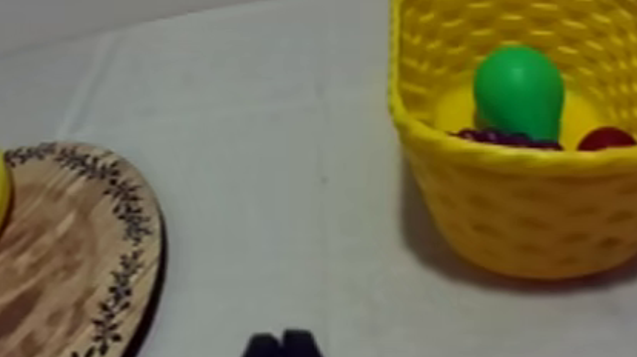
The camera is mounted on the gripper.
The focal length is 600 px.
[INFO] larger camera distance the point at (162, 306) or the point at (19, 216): the point at (19, 216)
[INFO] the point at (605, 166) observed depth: 23.6 centimetres
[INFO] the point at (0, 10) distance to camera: 60.9 centimetres
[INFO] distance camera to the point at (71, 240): 38.5 centimetres
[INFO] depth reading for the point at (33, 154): 46.5 centimetres
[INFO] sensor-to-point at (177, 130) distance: 47.1 centimetres
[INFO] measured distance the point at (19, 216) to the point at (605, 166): 39.6 centimetres
